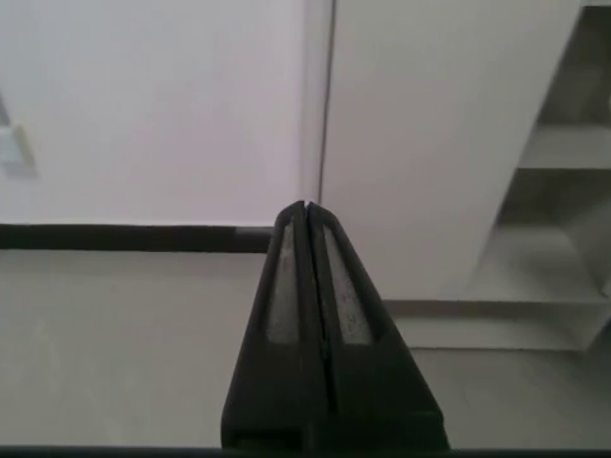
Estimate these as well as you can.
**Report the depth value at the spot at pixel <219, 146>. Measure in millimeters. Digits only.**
708

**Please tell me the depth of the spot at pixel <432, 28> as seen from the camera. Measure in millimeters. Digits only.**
391

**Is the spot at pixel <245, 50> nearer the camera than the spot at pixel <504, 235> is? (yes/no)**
yes

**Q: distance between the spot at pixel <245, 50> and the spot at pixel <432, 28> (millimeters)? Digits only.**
325

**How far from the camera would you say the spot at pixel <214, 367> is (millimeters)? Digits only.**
643

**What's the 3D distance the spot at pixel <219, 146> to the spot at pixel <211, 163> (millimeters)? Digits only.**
35

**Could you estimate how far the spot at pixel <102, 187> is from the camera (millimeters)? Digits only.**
738

